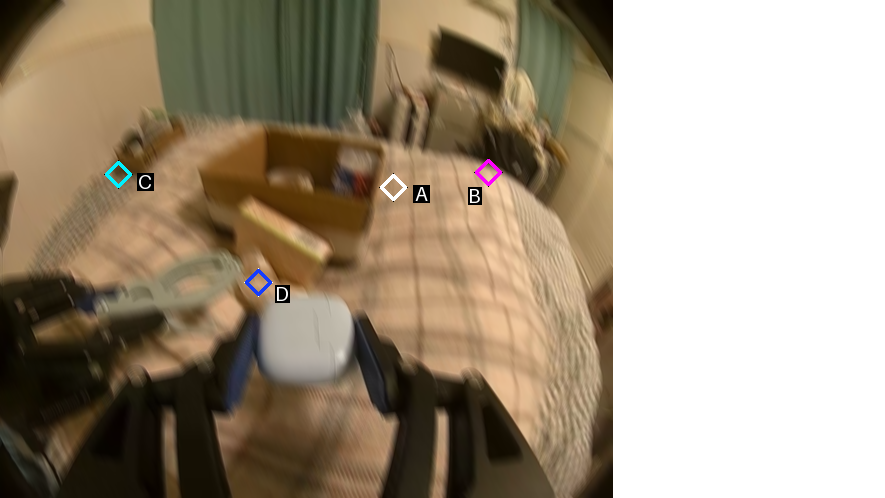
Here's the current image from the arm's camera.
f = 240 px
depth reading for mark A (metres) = 0.407
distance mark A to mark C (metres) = 0.793
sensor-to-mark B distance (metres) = 0.359
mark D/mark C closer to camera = mark D
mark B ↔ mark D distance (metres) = 0.488
